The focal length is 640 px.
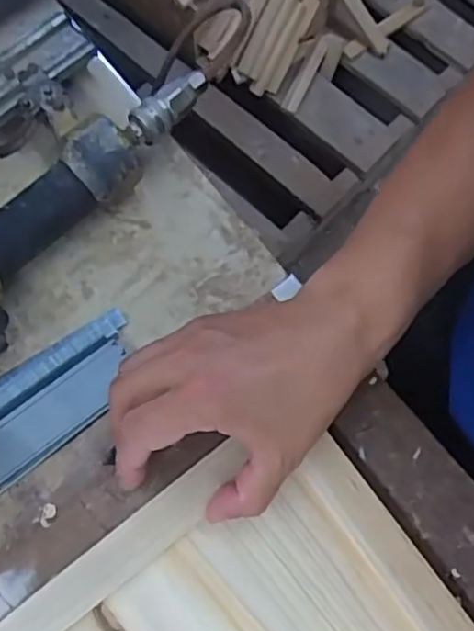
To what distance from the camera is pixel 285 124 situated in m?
1.20

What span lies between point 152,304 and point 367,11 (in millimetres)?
1027

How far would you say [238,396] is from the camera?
1.032 ft

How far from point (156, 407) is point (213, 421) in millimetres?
31

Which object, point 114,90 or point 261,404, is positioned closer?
point 261,404

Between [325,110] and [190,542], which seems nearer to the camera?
[190,542]

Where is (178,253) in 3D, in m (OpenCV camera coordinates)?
(-0.041, -0.041, 0.447)

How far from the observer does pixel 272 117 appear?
1194mm

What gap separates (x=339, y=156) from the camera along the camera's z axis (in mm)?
1186

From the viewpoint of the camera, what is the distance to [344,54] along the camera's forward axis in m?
1.24

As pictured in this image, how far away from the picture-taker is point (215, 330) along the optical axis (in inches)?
13.28

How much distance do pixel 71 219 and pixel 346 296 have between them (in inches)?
7.46

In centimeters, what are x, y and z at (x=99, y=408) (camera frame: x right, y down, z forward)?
(-8.7, 5.9, 39.6)

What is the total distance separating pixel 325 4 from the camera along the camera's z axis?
1199 mm

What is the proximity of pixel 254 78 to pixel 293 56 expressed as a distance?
0.08 m

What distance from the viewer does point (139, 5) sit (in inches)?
46.66

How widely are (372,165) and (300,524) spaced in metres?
0.92

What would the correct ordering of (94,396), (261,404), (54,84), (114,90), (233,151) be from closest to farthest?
(261,404), (94,396), (54,84), (114,90), (233,151)

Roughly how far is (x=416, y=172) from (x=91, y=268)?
215 mm

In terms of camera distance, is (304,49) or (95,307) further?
(304,49)

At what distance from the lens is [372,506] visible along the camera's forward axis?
368 millimetres

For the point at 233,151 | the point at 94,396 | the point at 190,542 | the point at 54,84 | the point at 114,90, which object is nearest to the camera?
the point at 190,542

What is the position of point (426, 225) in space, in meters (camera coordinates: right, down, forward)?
(0.103, -0.047, 0.362)
